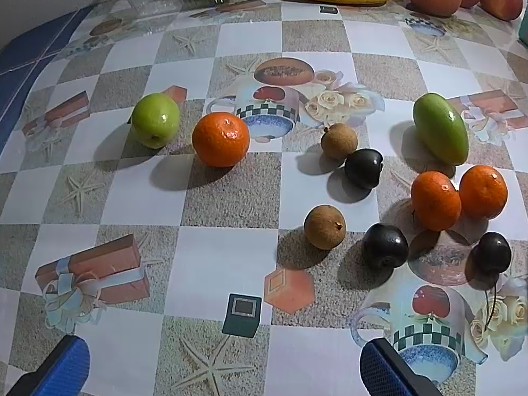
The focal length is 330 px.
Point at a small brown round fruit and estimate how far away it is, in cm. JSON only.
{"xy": [324, 221], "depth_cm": 17.9}
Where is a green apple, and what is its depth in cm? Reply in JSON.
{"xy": [156, 118], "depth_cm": 22.7}
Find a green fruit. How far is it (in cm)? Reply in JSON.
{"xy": [442, 131], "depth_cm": 17.9}
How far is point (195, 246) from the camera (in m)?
0.21
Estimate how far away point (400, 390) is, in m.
0.08
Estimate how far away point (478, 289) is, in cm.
16.2
